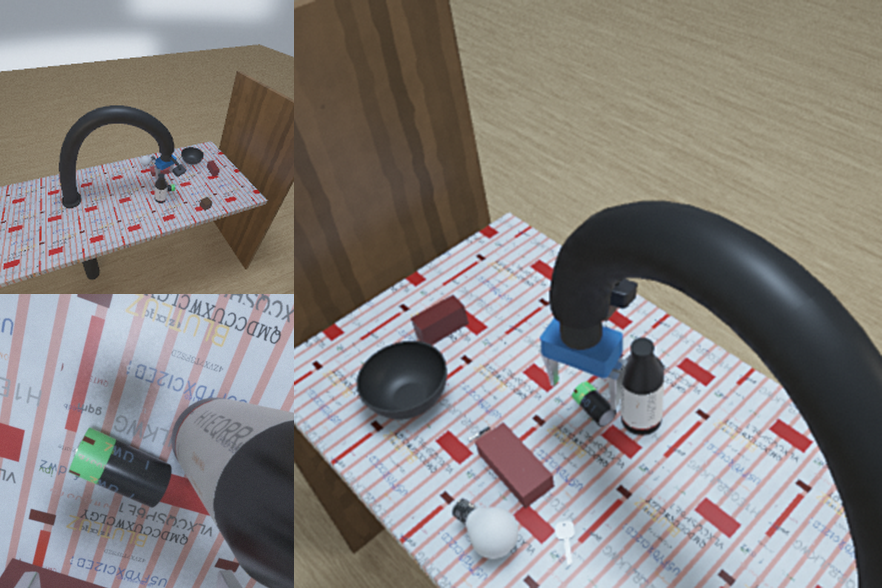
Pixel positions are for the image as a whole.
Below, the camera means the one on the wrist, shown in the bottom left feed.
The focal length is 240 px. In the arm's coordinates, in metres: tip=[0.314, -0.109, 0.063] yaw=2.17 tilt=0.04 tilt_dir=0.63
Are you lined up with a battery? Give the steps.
Battery: pixel (120, 468)
Spot straight below the gripper: (128, 499)
Error right in the picture ≈ -0.004 m
Error up in the picture ≈ 0.038 m
Picture right, in the arm's axes = (cos(yaw), sin(yaw)) = (cos(2.17), sin(2.17)) = (-0.564, 0.826)
Picture up, in the arm's axes = (-sin(yaw), cos(yaw)) = (-0.826, -0.564)
Move = error right × picture right + error up × picture up = -0.004 × (-0.564, 0.826) + 0.038 × (-0.826, -0.564) = (-0.029, -0.025) m
Target = tip + move = (0.314, -0.109) + (-0.029, -0.025) = (0.285, -0.134) m
Length of the move = √((-0.029)² + (-0.025)²) = 0.038 m
Lined up (within 0.02 m)? 0.038 ≥ 0.02, so no
